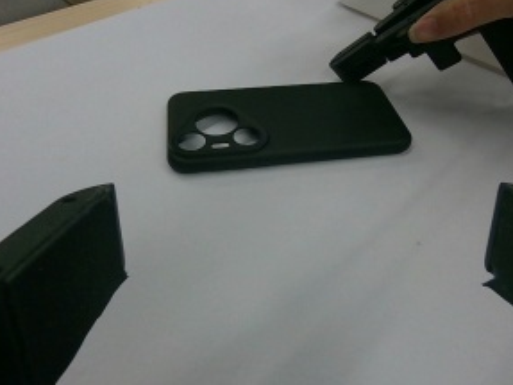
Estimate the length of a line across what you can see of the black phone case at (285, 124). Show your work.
Real size: about 16.4 cm
Edges: (168, 133), (398, 116)
Size in the image = sqrt((398 - 168)^2 + (133 - 116)^2) = 231 px
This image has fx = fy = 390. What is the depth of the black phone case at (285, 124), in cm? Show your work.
Depth = focal length * real size / size in the image = 390 * 16.4 / 231 = 27.7 cm
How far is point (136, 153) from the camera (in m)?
0.257
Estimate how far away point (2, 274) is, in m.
0.058
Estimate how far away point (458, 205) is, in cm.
24.1
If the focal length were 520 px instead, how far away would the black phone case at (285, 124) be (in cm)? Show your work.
Depth = focal length * real size / size in the image = 520 * 16.4 / 231 = 36.9 cm
